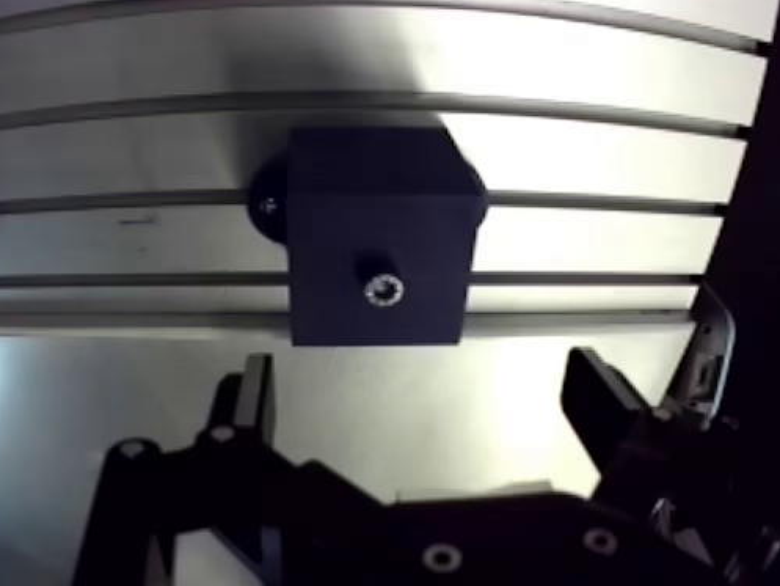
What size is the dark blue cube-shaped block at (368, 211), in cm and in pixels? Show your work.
Physical size ≈ 9.9 cm
Opposite edges: (368, 126), (368, 346)
Size in the image = 346 - 126 = 220 px
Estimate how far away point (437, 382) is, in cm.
36.2
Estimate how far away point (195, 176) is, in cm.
29.0
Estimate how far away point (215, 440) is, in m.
0.121
